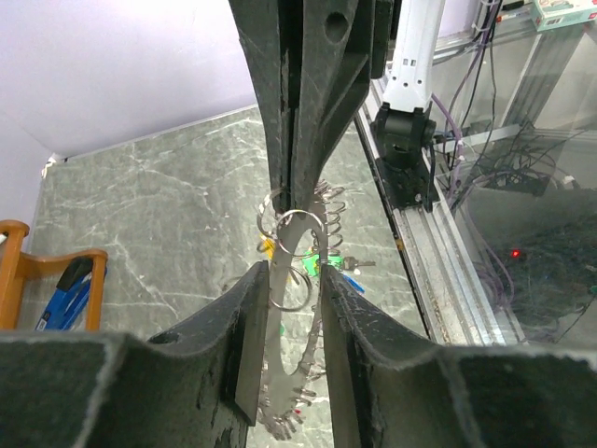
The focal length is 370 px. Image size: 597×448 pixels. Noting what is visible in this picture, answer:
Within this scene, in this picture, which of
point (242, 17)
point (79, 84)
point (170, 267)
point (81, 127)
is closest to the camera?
point (242, 17)

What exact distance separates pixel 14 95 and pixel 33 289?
393 mm

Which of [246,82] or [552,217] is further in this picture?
[246,82]

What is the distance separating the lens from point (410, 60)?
1.563 feet

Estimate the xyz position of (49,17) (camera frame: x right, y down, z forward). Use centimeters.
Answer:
(-42.5, -35.9, 62.1)

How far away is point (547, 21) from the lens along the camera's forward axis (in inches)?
28.45

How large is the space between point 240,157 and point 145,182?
8.20 inches

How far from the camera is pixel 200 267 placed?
0.648m

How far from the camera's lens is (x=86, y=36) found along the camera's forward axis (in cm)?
65.8

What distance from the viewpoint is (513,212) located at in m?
0.594

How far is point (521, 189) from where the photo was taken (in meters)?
0.623

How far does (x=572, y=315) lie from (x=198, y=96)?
79.2cm

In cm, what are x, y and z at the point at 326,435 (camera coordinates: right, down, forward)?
(3.8, 28.2, 49.0)

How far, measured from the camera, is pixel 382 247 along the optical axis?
597mm

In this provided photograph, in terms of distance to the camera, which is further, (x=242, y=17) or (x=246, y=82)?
(x=246, y=82)

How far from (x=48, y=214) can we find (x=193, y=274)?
394 mm

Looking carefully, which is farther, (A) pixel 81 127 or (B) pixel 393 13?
(A) pixel 81 127

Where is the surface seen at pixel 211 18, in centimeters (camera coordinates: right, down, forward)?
(-15.9, -38.4, 66.8)

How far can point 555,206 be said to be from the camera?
0.588 meters

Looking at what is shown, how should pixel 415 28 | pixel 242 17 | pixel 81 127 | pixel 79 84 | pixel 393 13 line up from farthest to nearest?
pixel 81 127 > pixel 79 84 > pixel 415 28 > pixel 393 13 > pixel 242 17

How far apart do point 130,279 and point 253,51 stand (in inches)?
24.48

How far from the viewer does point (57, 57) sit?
0.681 m

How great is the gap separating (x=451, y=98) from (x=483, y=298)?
1.799ft
